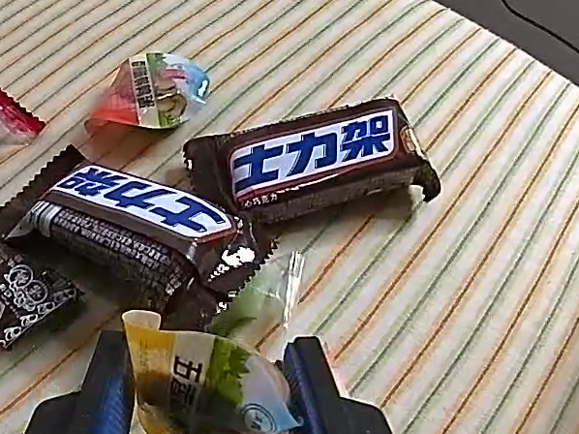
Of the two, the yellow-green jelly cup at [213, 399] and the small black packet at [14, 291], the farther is the small black packet.
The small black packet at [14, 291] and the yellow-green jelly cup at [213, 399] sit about 9.0 cm from each other.
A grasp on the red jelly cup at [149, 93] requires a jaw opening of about 3.7 cm.
